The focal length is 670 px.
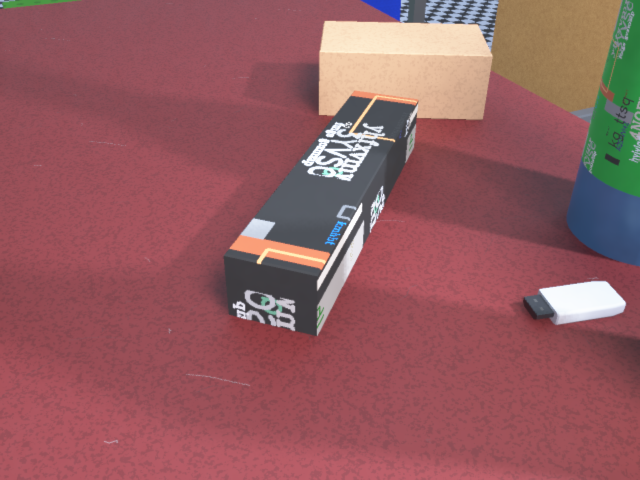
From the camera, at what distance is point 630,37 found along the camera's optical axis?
0.31 m

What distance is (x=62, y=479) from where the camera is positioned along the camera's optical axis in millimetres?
246

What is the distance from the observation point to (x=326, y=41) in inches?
19.65

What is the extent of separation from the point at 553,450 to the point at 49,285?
0.811 feet

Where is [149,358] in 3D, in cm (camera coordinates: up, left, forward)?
(-5.2, 7.5, 29.8)

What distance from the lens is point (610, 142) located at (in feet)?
1.11

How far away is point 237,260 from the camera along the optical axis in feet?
0.98

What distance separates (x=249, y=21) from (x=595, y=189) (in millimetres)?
459

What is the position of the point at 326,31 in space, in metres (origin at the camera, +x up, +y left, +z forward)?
(0.161, -0.005, 0.519)

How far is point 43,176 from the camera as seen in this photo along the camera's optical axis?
0.43 meters

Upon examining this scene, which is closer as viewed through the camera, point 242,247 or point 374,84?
point 242,247

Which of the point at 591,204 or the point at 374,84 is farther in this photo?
the point at 374,84

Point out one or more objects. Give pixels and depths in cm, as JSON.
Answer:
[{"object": "plug", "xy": [575, 302], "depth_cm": 32.0}]

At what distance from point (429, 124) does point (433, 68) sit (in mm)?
41

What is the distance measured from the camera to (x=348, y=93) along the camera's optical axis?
0.50 m

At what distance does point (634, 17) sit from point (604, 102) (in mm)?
45

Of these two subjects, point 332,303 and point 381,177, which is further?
point 381,177

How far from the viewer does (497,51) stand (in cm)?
214.8
